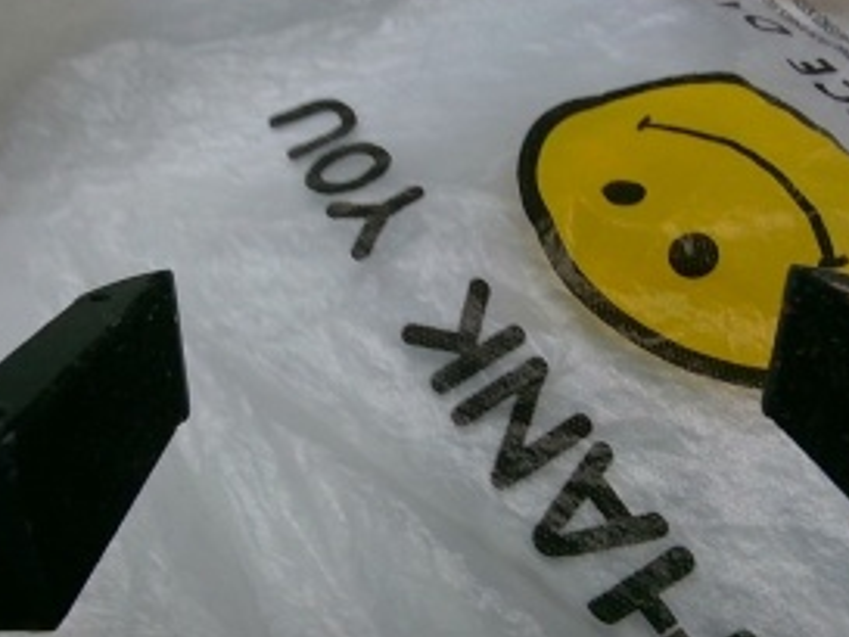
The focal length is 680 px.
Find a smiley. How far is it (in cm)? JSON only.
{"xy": [691, 191], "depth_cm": 20.9}
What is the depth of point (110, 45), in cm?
26.8
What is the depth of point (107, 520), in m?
0.08
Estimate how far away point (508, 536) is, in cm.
15.6
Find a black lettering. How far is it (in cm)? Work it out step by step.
Position in the image: (626, 532)
Edges: (546, 553), (620, 497)
Span in the image = √((620 - 546)² + (553 - 497)²) = 93 px
Actual span ≈ 2.2 cm
Distance = focal length × actual span / span in the image = 680 × 2.2 / 93 = 16.1 cm
